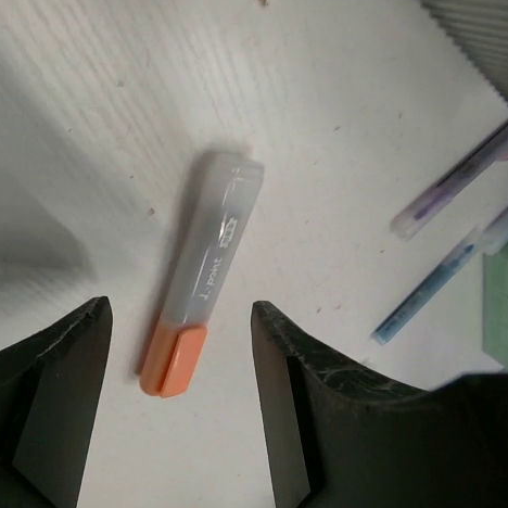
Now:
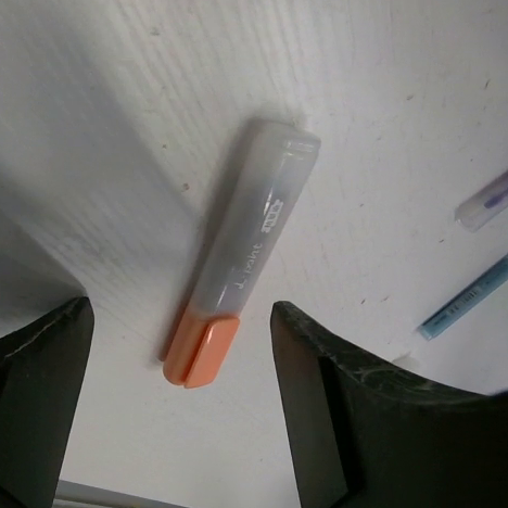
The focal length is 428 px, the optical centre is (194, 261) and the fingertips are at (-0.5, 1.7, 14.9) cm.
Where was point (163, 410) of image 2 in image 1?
[141, 425]
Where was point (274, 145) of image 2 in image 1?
[225, 173]
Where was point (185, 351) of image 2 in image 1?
[159, 361]
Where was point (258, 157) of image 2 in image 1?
[213, 183]
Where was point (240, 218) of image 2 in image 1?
[201, 236]
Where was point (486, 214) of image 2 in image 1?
[417, 225]
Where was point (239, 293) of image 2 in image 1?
[205, 304]
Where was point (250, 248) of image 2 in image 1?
[211, 262]
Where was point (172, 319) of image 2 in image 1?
[146, 332]
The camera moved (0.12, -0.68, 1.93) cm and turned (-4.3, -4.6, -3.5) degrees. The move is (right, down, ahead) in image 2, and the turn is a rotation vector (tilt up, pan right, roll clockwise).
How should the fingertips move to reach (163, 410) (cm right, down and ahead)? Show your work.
Match in image 1: (141, 425)
Lens distortion: small
With the camera's turn undone = (141, 425) rotated by (4.3, 4.6, 3.5) degrees = (168, 386)
Parallax in y = 386 - 410 = -24 px
Pixels from centre = 386 - 261 = 125 px
Depth = (focal length × move down - pixels from centre × move ahead) / parallax = (428 × (-0.68) - 125 × 1.93) / (-24) = (-291.04 - 241.25) / (-24) = -532.29 / (-24) = 22.2 cm
Right of the camera = (x - centre x) × depth / focal length = (163 - 194) × 22.2 / 428 = -1.6 cm
Down from the camera = (y - centre y) × depth / focal length = (410 - 261) × 22.2 / 428 = 7.7 cm
Offset = (right, down, depth) - fingertips = (-1.6, 7.7, 22.2) - (-0.5, 1.7, 14.9) = (-1.1, 6.0, 7.3) cm
Would closing now pinch that exact spot? no
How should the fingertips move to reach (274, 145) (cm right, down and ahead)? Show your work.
Match in image 1: (225, 173)
Lens distortion: small
With the camera's turn undone = (225, 173) rotated by (4.3, 4.6, 3.5) degrees = (267, 141)
Parallax in x = 267 - 274 = -7 px, too small to triangulate
Depth ≈ 13.0 cm
Right of the camera = (x - centre x) × depth / focal length = (274 - 194) × 13.0 / 428 = 2.4 cm
Down from the camera = (y - centre y) × depth / focal length = (145 - 261) × 13.0 / 428 = -3.5 cm
Offset = (right, down, depth) - fingertips = (2.4, -3.5, 13.0) - (-0.5, 1.7, 14.9) = (2.9, -5.2, -1.9) cm
Would closing now pinch that exact spot? no
